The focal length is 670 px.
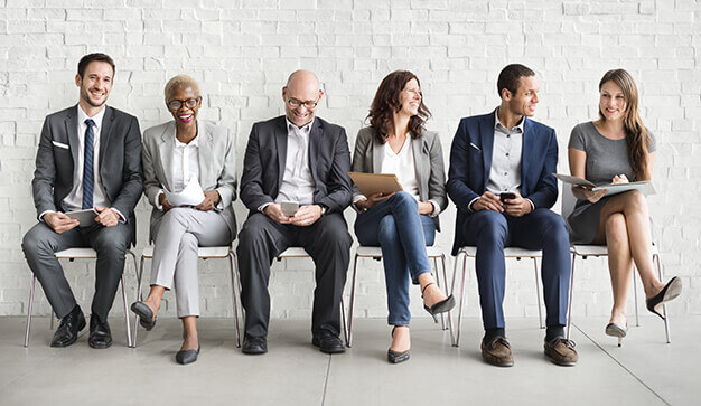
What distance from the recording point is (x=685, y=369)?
2896mm

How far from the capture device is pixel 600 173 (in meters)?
3.53

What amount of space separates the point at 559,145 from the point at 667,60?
83cm

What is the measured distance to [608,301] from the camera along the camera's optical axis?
161 inches

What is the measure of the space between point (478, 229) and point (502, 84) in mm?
818

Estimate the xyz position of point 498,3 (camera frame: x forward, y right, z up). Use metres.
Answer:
(4.04, 0.90, 1.21)

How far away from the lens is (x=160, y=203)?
142 inches

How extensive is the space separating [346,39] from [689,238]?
7.95 feet

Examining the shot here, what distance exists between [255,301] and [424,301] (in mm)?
837

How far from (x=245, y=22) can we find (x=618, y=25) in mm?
2262

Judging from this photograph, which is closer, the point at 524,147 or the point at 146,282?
the point at 524,147

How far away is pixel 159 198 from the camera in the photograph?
11.8 ft

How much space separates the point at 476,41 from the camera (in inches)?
159

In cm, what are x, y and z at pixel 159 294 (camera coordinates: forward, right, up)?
(314, -90, -43)

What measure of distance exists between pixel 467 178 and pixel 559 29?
47.3 inches

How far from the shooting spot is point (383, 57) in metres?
4.05

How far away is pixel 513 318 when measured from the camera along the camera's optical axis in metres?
4.04

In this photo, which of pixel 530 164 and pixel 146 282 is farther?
pixel 146 282

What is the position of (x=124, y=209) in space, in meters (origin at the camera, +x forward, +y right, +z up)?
(3.56, -1.20, -0.04)

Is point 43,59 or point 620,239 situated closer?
point 620,239

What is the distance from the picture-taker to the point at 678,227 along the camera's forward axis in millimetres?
4090
